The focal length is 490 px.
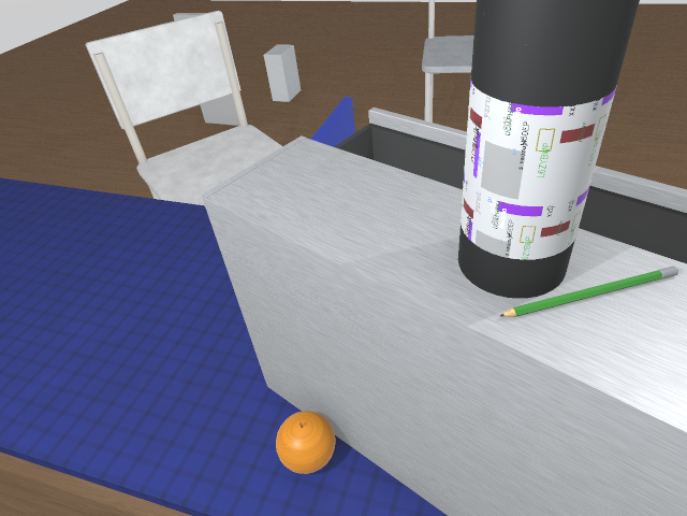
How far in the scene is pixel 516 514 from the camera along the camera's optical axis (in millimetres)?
469

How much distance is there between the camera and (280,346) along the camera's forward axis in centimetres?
62.1

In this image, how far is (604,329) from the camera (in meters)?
0.342

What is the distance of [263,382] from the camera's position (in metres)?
0.756

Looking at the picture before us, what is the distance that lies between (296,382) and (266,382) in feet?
0.328

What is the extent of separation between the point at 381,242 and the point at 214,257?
62.9 cm

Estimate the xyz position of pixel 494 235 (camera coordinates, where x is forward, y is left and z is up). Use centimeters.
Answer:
(34.4, -10.7, 1.6)

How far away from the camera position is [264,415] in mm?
712

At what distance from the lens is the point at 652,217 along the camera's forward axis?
491 millimetres

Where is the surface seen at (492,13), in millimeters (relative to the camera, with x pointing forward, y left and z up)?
(264, -81, 133)

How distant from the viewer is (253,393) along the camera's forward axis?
2.432 feet

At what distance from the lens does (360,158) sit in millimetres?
558

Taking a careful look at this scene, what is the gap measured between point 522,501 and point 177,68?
62.58 inches

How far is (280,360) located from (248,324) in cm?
6.4

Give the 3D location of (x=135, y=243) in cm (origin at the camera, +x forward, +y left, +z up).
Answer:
(105.9, 43.9, 3.0)

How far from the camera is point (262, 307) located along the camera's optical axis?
589 millimetres

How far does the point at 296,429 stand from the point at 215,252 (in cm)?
50.0

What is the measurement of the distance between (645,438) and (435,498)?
0.331m
